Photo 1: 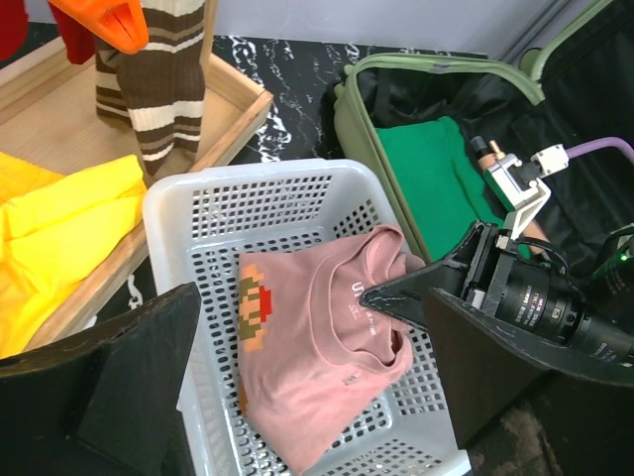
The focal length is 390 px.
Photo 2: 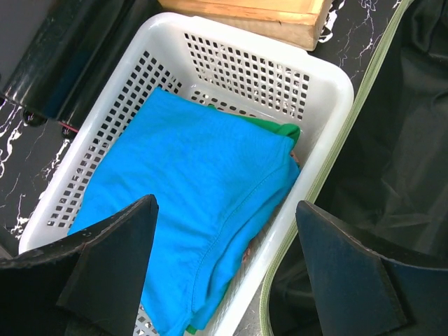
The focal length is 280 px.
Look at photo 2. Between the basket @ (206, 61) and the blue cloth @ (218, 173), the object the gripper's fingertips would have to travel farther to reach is the basket.
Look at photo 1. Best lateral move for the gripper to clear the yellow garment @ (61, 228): right.
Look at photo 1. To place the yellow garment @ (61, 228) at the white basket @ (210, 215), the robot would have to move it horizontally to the right in the image.
